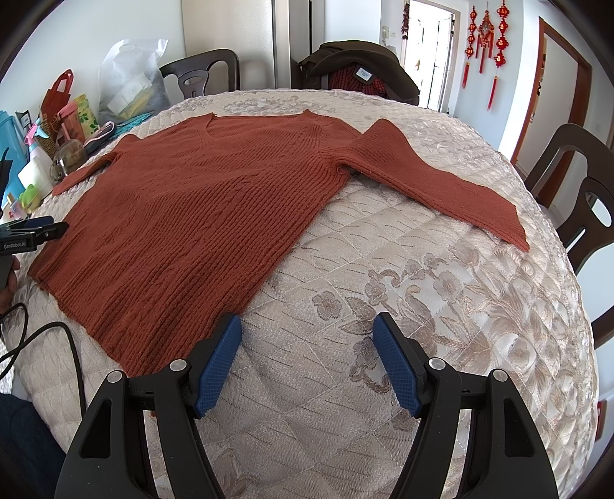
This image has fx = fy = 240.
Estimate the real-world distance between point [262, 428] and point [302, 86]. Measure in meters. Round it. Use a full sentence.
A straight line from point [262, 428] to point [302, 86] would be 1.37 m long.

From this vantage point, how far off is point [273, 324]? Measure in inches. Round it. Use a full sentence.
Relative to the camera, point [273, 324] sits at a depth of 5 in.

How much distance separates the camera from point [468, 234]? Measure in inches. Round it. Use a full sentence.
The camera is separated from point [468, 234] by 7 in.

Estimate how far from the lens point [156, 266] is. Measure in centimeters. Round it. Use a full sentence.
The z-distance from the camera to point [156, 266] is 14 cm.

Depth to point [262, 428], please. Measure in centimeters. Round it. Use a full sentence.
Seen from the camera, point [262, 428] lies at a depth of 9 cm.

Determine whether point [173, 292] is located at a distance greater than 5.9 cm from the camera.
Yes

